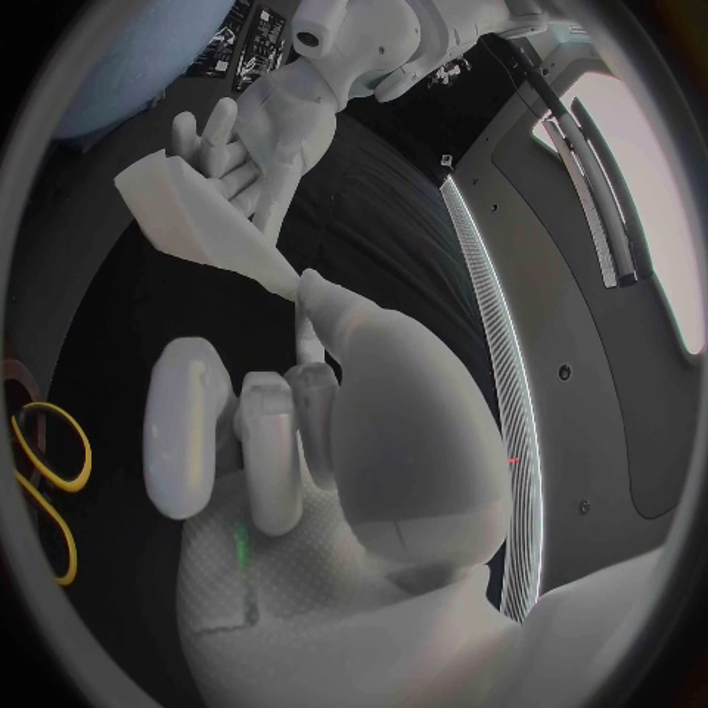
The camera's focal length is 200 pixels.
the surface at (x=460, y=278) depth value	4.8 feet
the surface at (x=357, y=168) depth value	4.0 feet
the surface at (x=469, y=303) depth value	4.6 feet
the surface at (x=481, y=360) depth value	4.0 feet
the surface at (x=298, y=238) depth value	2.4 feet
